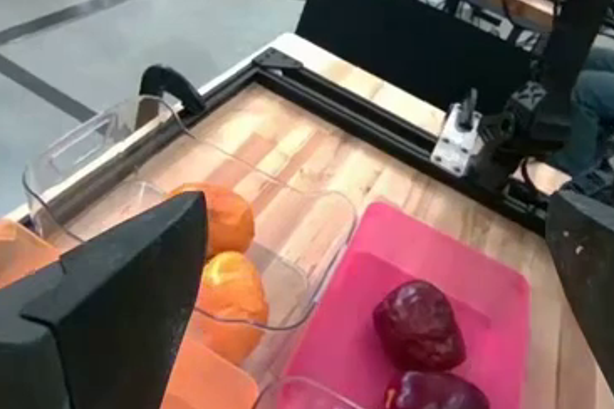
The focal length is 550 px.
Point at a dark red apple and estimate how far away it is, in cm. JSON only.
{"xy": [418, 331], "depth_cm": 48.0}
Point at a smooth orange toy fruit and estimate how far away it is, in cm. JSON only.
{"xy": [232, 297], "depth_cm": 44.4}
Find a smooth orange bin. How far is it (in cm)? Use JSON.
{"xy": [0, 252], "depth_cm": 43.4}
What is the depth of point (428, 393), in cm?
43.3
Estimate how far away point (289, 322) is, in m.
0.514
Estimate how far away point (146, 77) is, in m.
0.692
